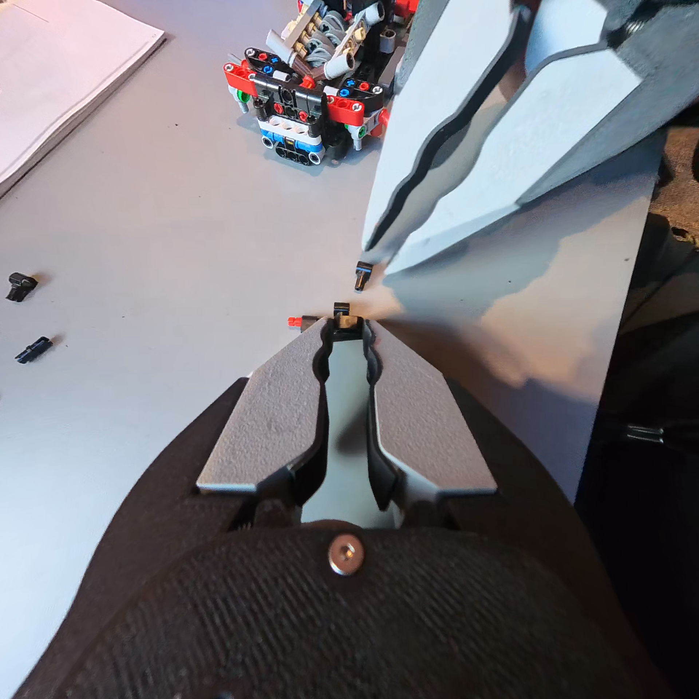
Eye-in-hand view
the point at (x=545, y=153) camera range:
0.100 metres
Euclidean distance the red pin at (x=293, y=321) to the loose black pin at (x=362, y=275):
0.044 metres
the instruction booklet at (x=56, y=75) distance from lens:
0.204 metres
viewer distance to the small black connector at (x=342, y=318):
0.150 metres
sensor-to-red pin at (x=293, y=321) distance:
0.154 metres
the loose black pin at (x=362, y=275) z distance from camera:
0.157 metres
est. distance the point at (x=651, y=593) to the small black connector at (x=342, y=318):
0.181 metres
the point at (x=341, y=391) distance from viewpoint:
0.148 metres
